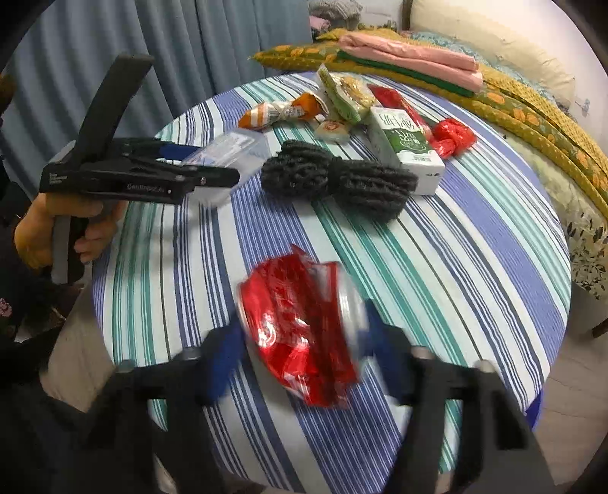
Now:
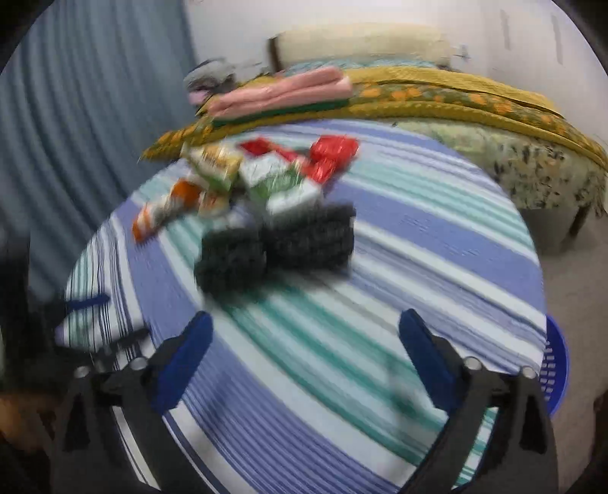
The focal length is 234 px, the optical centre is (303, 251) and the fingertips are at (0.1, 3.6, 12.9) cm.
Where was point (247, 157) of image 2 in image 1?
[377, 101]
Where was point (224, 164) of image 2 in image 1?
[358, 98]
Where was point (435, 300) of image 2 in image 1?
[489, 302]
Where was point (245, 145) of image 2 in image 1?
[376, 90]
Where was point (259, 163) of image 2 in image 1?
[390, 114]
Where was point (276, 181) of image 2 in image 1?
[407, 139]
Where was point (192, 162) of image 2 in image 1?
[329, 84]
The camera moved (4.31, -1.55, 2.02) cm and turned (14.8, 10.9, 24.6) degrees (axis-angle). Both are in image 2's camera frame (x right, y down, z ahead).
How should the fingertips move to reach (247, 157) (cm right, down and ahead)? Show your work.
Same point in image 1: (377, 101)
Lens distortion: too large to triangulate
Depth by eye: about 28.5 cm
Right of the camera: about -7.5 cm
Down from the camera: about -12.4 cm
From the fingertips = (right, down, depth) - fingertips = (-7.5, -12.4, 28.5) - (0.1, 3.6, 12.9) = (-7.6, -16.0, 15.6) cm
Between the fingers? no
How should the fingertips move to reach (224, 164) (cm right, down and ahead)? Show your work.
Same point in image 1: (358, 98)
Lens distortion: too large to triangulate
Depth by eye: about 24.4 cm
Right of the camera: about -9.1 cm
Down from the camera: about -9.9 cm
From the fingertips = (right, down, depth) - fingertips = (-9.1, -9.9, 24.4) - (0.1, 3.6, 12.9) = (-9.2, -13.5, 11.5) cm
Between the fingers? no
